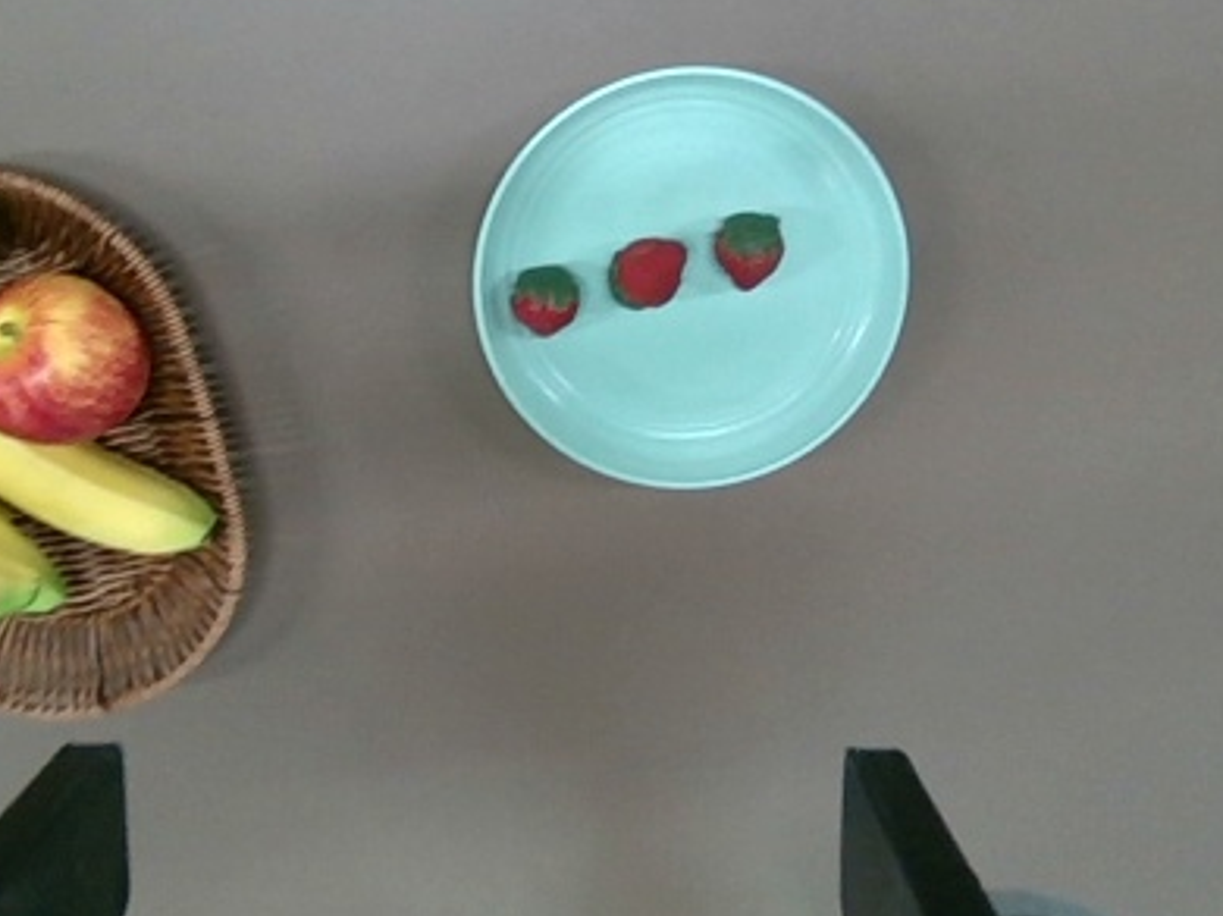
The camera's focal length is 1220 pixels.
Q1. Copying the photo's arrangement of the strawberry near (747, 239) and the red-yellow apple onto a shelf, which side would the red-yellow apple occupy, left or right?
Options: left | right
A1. left

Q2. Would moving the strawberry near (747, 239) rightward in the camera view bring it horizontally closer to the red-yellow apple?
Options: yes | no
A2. no

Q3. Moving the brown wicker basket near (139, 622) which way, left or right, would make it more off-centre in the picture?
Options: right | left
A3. left

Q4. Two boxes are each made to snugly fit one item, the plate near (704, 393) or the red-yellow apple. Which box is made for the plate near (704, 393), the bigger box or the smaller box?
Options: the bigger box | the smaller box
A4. the bigger box

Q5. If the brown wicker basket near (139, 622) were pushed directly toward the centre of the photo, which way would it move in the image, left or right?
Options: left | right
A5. right

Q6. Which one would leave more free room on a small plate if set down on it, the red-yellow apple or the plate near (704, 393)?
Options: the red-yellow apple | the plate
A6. the red-yellow apple

